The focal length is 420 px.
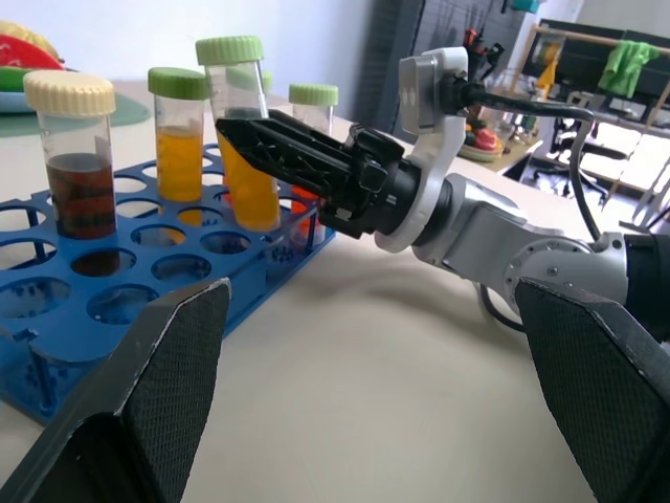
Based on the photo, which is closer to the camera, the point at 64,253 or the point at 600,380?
the point at 600,380

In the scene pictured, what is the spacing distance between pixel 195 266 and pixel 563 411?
189 millimetres

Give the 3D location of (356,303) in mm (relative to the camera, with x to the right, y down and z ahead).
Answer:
(14, 34, 282)

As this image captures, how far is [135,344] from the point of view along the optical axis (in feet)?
0.218

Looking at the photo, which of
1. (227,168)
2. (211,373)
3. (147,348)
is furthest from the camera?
(227,168)

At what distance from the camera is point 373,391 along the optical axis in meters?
0.219

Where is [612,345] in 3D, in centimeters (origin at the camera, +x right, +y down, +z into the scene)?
(4.5, 1.5, 6.7)

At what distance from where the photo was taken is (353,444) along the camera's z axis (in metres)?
0.189

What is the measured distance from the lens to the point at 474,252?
0.268 m

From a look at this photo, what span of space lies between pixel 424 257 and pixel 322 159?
0.102m

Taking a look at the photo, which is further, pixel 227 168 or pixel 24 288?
pixel 227 168

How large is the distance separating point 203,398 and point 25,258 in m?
0.241

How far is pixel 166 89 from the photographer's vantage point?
0.774 ft

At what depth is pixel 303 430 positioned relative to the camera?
0.191 metres

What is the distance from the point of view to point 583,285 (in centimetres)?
23.5

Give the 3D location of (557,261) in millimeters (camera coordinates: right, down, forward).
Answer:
(129, 5, 240)

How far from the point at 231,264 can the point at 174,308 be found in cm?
14.4

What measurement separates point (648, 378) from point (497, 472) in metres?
0.156

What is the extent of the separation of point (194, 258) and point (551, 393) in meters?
0.182

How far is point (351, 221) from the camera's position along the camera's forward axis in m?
0.260

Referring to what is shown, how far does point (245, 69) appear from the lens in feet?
0.704

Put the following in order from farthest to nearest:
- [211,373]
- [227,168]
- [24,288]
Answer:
[227,168] → [24,288] → [211,373]

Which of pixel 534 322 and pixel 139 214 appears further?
pixel 139 214
